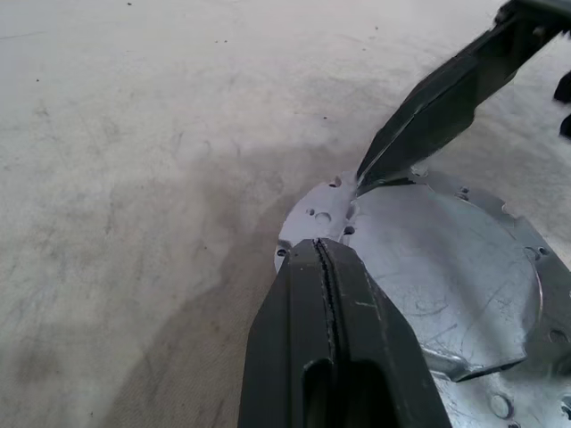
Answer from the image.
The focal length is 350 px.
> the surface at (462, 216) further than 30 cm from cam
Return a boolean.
false
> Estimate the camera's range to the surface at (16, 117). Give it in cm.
16.7 cm.
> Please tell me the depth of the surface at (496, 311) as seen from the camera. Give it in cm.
It's roughly 9.7 cm from the lens.
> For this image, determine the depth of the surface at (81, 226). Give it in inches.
I'd say 5.4 in.
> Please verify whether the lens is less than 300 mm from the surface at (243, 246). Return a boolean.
true
